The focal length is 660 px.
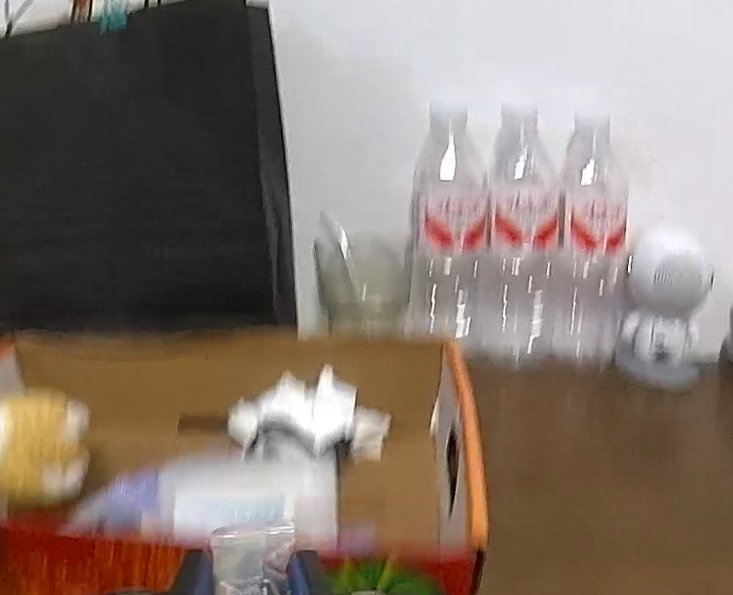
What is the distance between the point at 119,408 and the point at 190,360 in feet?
0.237

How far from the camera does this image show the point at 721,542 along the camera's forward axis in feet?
1.052

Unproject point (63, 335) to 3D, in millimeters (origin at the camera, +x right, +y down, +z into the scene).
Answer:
(-259, 27, 520)

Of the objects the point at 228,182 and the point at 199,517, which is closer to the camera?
the point at 199,517

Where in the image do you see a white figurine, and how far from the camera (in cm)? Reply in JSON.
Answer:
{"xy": [663, 306], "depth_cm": 54.4}

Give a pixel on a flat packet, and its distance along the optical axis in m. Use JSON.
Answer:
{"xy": [220, 494], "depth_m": 0.281}

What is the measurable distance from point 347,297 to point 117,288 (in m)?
0.197

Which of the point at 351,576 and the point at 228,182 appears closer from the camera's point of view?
the point at 351,576

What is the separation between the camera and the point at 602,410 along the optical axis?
0.492 m

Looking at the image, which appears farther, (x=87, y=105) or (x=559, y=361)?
(x=559, y=361)

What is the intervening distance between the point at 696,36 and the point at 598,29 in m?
0.103

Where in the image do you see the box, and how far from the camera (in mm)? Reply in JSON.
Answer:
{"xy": [35, 564], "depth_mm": 227}

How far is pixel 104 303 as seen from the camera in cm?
51.4

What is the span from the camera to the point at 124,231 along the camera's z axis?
0.499 meters

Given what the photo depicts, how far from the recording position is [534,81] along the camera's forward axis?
56.2 cm

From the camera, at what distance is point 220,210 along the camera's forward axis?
48.6 cm

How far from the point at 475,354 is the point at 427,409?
0.165 m

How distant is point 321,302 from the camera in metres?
0.573

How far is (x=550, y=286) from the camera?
0.563 metres

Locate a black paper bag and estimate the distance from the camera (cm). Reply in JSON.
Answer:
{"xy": [133, 164], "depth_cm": 48.7}

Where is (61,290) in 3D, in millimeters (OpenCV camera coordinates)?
(-255, -12, 511)
